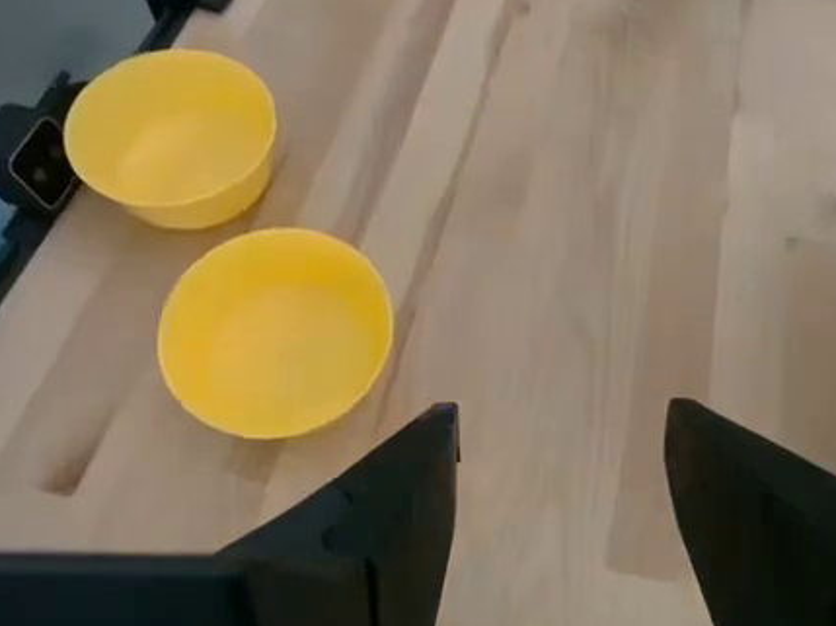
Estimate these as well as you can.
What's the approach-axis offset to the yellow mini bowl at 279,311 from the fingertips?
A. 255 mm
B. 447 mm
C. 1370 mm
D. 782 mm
A
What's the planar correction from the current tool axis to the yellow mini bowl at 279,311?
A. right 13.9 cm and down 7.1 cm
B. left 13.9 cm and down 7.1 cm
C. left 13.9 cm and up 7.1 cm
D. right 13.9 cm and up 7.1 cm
B
